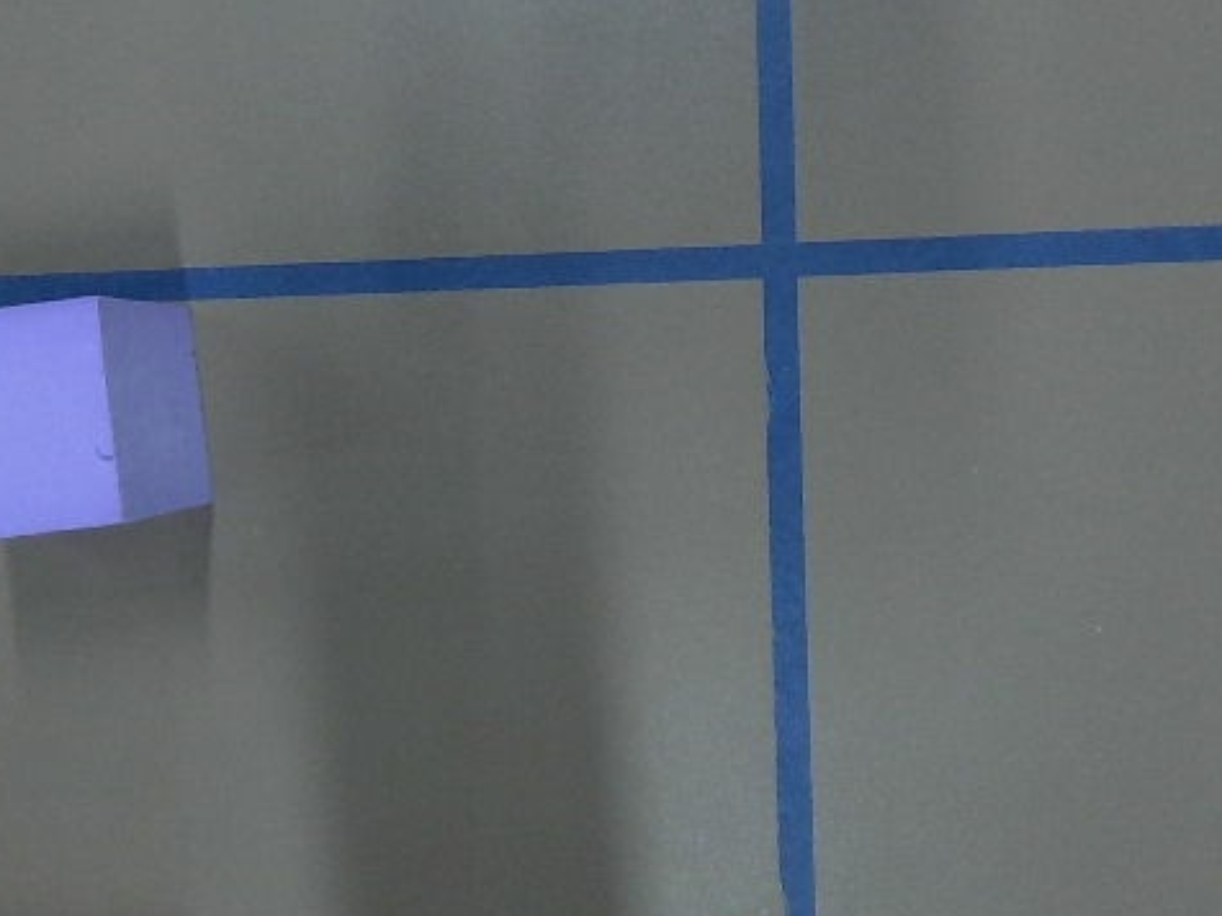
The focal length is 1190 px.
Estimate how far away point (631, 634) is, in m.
0.353
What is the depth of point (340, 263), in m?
0.364
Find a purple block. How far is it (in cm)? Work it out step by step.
Pixel: (50, 415)
Edge pixels: (33, 304), (61, 529)
Apparent size = sqrt((61 - 33)^2 + (529 - 304)^2) = 227 px
True size: about 5.9 cm
Distance from the camera = focal length * true size / apparent size = 1190 * 5.9 / 227 = 30.9 cm
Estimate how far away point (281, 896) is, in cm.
36.3
